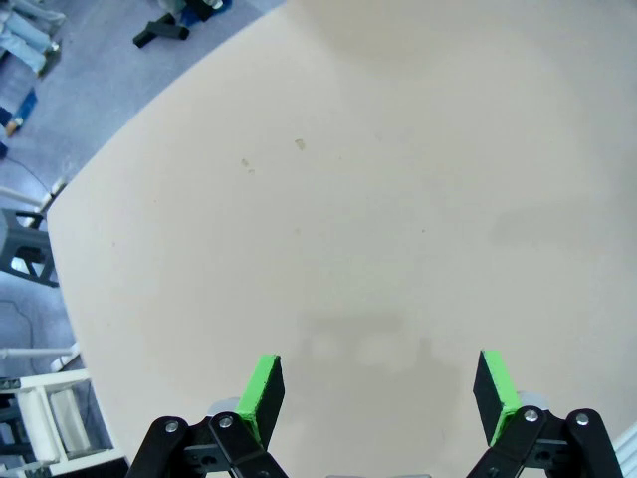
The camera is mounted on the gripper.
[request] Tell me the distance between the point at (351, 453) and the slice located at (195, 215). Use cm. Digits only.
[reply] Not found
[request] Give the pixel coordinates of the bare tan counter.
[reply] (378, 199)
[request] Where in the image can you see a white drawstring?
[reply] White drawstring not found
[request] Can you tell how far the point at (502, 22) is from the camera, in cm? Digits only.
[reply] 28.7
